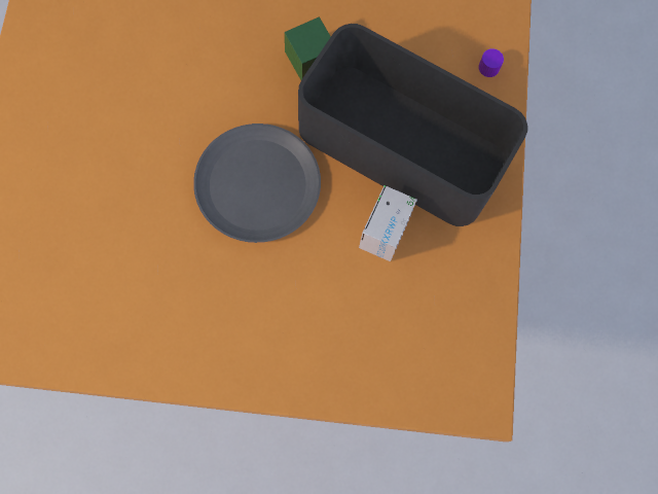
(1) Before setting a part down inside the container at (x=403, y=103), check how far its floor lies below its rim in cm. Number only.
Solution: 9
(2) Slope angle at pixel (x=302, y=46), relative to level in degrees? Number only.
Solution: 0
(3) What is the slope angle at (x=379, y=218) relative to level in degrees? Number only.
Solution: 0
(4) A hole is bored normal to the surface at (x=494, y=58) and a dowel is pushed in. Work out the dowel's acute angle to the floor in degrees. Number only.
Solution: 90
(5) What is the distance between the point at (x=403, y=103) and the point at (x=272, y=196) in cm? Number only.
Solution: 20
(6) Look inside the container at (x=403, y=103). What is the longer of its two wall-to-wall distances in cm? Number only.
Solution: 23
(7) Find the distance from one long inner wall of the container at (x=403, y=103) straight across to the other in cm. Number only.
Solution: 11
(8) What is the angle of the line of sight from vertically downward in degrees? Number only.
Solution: 17
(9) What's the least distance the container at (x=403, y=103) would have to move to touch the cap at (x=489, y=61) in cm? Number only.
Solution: 7
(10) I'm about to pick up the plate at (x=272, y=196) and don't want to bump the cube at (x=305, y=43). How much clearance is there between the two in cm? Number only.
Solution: 7
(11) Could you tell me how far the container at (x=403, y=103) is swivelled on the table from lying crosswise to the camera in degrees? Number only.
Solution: 31
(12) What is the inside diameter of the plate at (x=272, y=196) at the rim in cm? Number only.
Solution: 14
